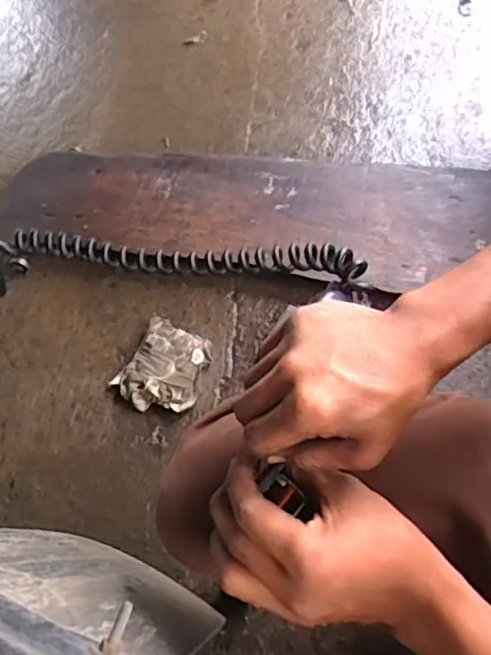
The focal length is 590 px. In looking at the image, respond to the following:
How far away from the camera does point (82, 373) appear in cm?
92.4

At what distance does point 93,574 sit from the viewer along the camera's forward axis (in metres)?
0.473

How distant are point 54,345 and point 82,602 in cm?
61.6

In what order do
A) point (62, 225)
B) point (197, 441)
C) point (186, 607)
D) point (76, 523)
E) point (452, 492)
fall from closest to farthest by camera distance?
1. point (452, 492)
2. point (197, 441)
3. point (186, 607)
4. point (76, 523)
5. point (62, 225)

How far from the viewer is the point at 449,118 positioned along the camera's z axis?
113.6cm

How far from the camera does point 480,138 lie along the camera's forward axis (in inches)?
42.81

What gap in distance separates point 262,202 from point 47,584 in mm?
754

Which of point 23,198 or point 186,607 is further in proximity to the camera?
point 23,198

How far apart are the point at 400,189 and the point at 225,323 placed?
381 mm

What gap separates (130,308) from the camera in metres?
0.998

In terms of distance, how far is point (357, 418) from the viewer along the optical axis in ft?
1.087

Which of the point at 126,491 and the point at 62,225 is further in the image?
the point at 62,225

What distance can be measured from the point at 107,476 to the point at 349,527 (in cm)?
54.5

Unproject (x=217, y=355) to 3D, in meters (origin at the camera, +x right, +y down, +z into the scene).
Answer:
(-0.043, 0.043, 0.913)

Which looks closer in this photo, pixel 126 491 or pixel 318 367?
pixel 318 367

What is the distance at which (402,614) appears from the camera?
1.144 ft

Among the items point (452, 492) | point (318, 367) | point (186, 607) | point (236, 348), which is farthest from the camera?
point (236, 348)

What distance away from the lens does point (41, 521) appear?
0.821 m

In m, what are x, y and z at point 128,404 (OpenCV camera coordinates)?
(-0.170, 0.111, 0.881)

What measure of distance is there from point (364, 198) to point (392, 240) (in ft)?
0.353

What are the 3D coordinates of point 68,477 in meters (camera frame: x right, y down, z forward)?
(-0.251, 0.212, 0.871)

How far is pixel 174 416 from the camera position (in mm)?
861

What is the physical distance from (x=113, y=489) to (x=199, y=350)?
0.229m
